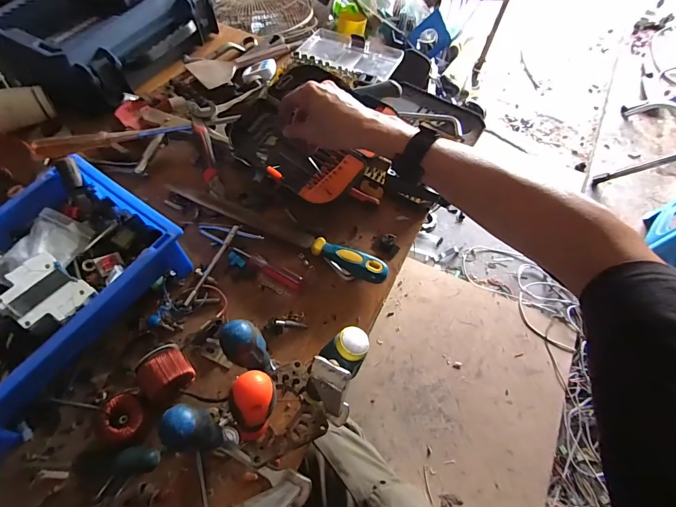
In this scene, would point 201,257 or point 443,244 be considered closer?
point 201,257

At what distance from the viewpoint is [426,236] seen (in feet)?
4.507

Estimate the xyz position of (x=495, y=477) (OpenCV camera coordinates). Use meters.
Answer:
(0.429, 0.610, 0.957)

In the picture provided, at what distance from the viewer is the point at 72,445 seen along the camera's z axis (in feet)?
1.271

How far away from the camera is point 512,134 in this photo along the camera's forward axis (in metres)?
1.794

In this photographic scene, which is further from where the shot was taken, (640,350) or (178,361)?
(178,361)

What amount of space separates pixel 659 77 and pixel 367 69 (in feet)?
6.859

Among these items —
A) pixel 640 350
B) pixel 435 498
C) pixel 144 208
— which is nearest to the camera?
pixel 640 350

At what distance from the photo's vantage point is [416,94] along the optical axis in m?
0.645

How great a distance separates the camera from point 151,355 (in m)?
0.392

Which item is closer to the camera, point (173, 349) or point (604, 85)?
point (173, 349)

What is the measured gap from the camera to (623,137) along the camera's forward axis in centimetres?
164.9

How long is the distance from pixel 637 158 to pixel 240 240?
1.904m

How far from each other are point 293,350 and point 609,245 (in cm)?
34.1

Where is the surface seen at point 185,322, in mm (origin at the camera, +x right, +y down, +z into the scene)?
(-200, 90, 457)

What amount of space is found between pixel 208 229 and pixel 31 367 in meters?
0.255

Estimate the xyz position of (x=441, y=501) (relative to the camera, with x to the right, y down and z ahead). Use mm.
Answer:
(276, 665, 940)

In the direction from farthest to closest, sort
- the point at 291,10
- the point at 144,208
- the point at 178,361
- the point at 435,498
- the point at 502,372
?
the point at 291,10, the point at 502,372, the point at 435,498, the point at 144,208, the point at 178,361

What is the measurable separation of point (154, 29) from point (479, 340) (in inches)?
46.02

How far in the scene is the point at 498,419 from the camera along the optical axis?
1.037 m

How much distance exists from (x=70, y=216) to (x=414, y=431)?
39.04 inches

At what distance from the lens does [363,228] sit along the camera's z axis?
53.1 centimetres

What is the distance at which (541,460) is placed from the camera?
0.956 m
